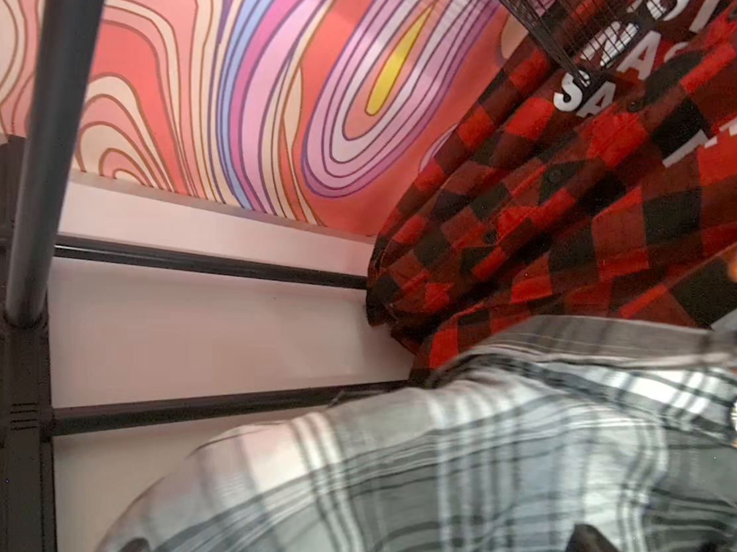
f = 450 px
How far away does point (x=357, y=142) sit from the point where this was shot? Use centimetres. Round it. 65cm
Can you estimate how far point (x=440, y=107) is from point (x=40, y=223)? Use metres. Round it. 0.54m
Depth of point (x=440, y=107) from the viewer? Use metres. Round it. 0.66m
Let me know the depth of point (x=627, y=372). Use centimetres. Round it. 17cm
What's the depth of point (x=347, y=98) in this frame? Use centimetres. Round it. 59cm
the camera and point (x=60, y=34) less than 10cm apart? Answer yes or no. no
